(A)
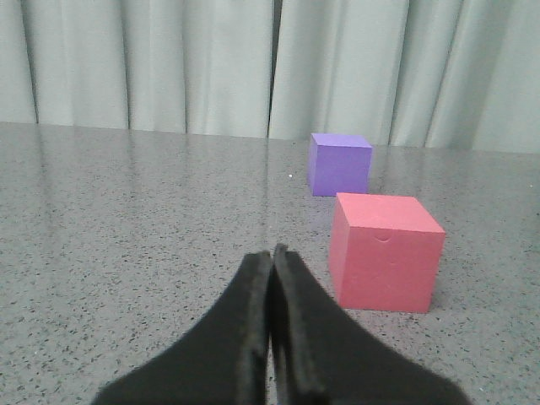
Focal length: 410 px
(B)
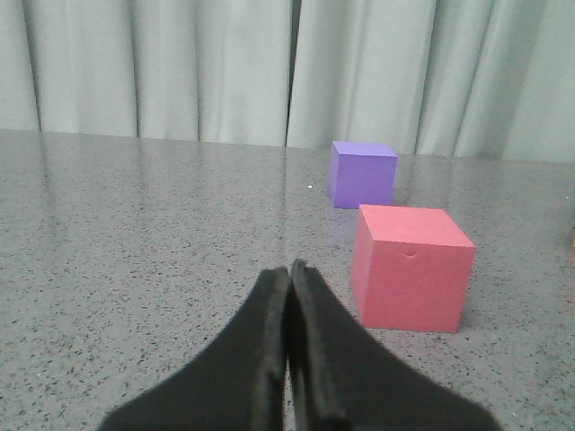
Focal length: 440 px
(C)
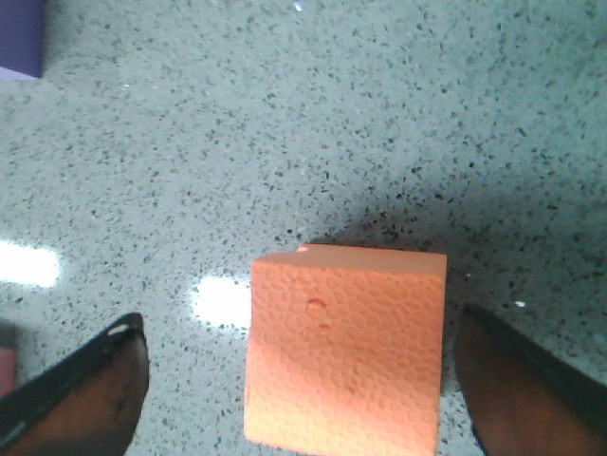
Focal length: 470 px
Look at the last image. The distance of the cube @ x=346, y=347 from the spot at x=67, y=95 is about 0.198 m.
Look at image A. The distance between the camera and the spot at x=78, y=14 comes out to 0.648 m.
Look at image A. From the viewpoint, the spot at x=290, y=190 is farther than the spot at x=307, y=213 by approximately 0.064 m.
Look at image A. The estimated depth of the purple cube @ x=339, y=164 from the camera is 0.457 m.
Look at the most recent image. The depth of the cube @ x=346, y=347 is 0.141 m.
